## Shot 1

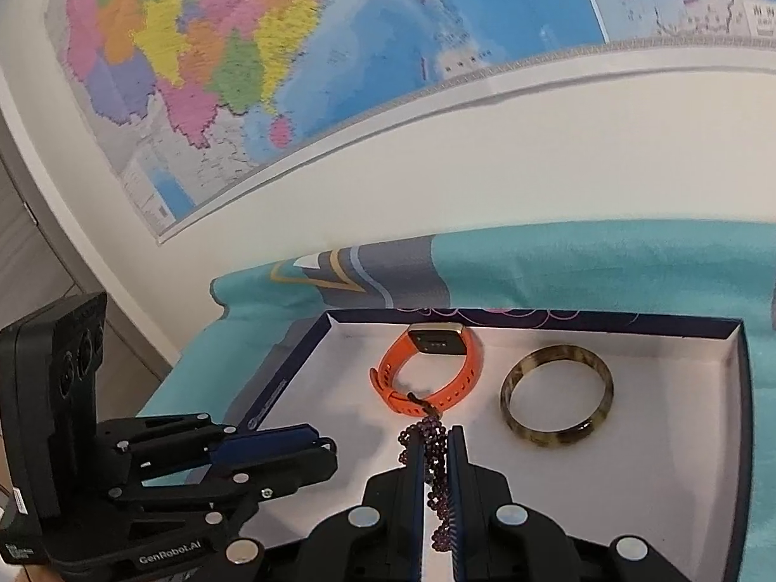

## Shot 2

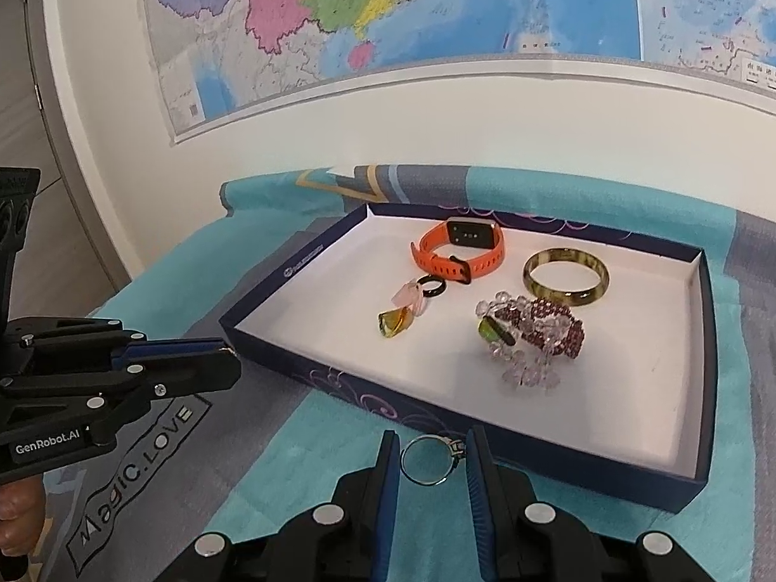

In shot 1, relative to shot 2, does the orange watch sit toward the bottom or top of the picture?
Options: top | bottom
bottom
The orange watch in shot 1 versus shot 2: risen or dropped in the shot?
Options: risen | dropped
dropped
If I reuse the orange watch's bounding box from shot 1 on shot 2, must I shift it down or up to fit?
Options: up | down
up
